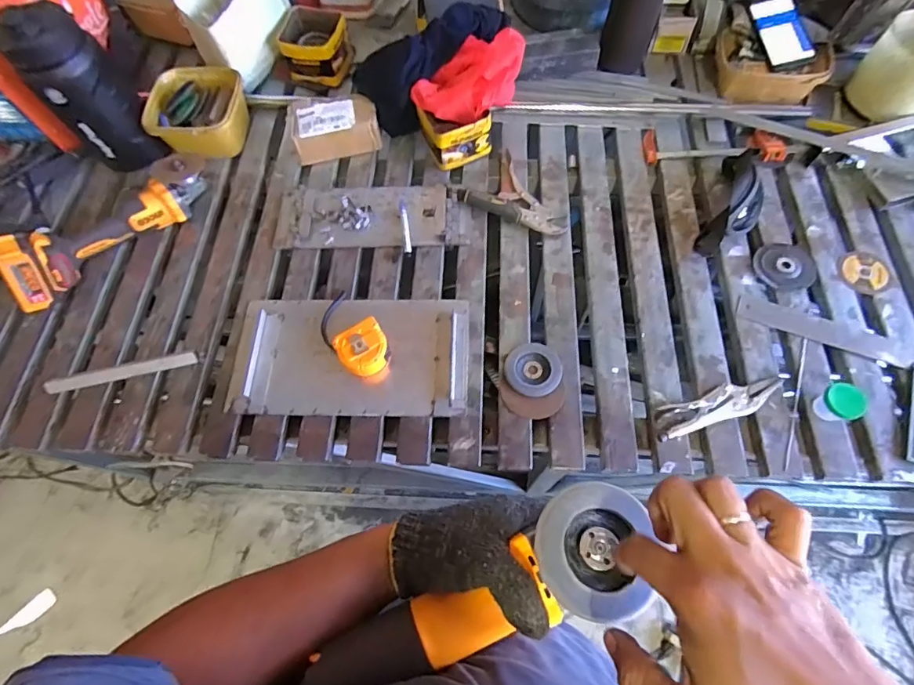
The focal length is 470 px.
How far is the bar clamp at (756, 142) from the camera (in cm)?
89.0
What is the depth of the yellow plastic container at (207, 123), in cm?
94.4
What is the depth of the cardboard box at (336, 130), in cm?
93.3
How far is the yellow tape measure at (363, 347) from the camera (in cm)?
75.5
